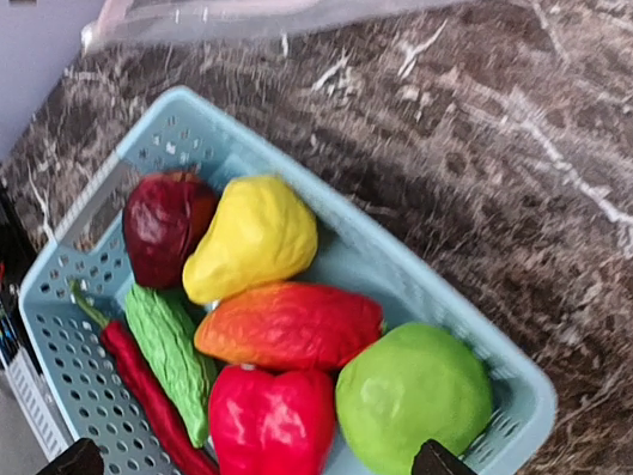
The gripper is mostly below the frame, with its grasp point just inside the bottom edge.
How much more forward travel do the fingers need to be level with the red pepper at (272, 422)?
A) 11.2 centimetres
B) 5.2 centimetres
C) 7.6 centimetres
C
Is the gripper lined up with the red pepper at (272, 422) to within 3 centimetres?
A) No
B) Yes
A
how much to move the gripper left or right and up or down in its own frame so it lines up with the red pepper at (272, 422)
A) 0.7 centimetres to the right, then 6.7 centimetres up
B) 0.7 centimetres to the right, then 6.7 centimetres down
B
